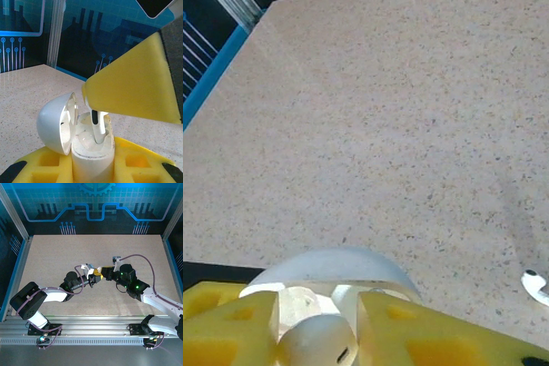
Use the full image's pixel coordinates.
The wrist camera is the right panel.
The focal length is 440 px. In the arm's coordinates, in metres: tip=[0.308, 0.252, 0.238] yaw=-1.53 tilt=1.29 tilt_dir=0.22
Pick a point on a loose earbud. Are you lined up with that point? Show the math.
Loose earbud: pixel (534, 286)
Where the gripper would land, going straight down: (318, 313)
Gap right in the image ~ 0.029 m
Gap up in the image ~ 0.092 m
Image right, in the arm's axes = (cos(yaw), sin(yaw)) = (cos(-1.53), sin(-1.53)) = (0.041, -0.999)
Image up, in the arm's axes = (-sin(yaw), cos(yaw)) = (0.999, 0.041)
Move = gap right * image right + gap up * image up = 0.029 * (0.041, -0.999) + 0.092 * (0.999, 0.041) = (0.093, -0.025) m
Goal = tip + move = (0.308, 0.252) + (0.093, -0.025) = (0.401, 0.227) m
Length of the move = sqrt(0.093**2 + (-0.025)**2) = 0.096 m
Lined up (within 0.02 m)? 0.096 >= 0.02, so no
